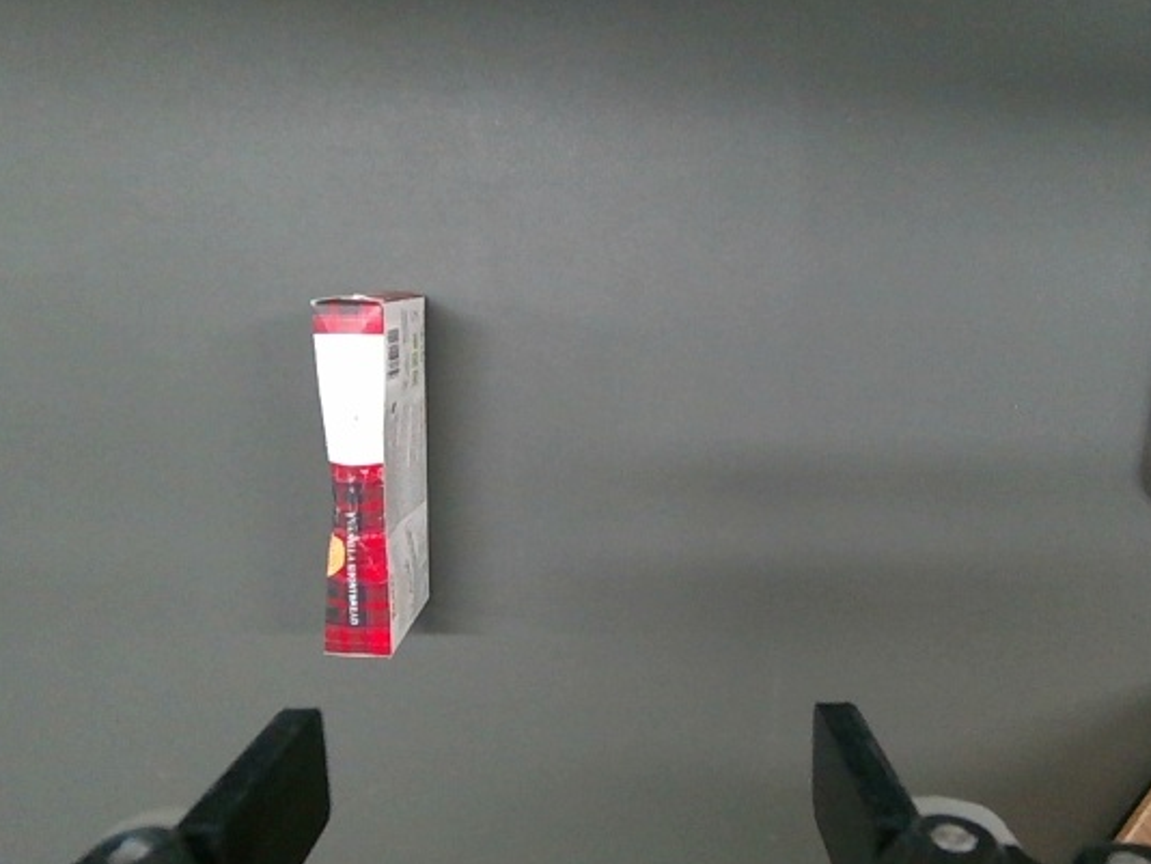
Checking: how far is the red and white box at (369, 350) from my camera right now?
About 17 inches.
